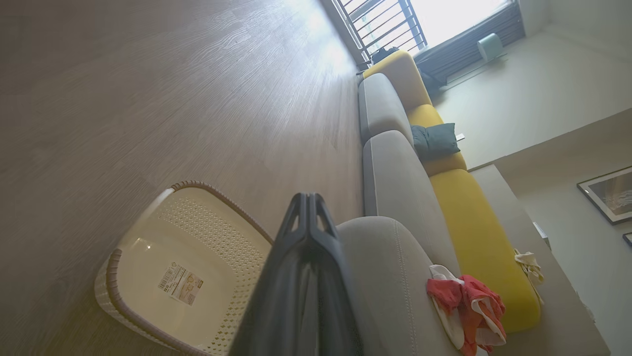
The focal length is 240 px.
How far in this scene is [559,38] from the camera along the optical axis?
252.5 centimetres

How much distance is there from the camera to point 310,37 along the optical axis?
1.952 metres

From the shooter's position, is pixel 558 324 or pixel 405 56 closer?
pixel 558 324

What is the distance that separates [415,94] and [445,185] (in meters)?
1.262

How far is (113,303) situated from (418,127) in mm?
2284

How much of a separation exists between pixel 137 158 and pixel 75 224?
0.554ft

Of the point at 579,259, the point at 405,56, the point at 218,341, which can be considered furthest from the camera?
the point at 405,56

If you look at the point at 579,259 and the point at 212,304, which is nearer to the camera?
the point at 212,304

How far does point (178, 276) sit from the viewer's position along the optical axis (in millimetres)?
473

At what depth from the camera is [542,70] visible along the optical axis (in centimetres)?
238.7

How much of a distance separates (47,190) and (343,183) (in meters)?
1.147

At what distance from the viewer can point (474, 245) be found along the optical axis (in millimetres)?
1402

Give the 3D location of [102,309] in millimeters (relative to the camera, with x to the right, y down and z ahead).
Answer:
(-331, 216, 361)

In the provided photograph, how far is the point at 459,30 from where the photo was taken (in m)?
3.055

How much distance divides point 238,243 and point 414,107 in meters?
2.635

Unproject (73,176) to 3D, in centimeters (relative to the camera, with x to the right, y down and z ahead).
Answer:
(-41.4, 0.9, 39.9)

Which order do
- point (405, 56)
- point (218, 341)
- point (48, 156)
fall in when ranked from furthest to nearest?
point (405, 56) → point (218, 341) → point (48, 156)

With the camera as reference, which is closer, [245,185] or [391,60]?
[245,185]

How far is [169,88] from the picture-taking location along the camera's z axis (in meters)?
0.635

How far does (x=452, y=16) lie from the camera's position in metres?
2.981

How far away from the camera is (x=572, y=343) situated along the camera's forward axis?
3.465 feet

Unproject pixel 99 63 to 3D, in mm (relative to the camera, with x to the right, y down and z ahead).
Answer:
(-469, -237, 508)

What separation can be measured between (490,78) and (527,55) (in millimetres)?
476
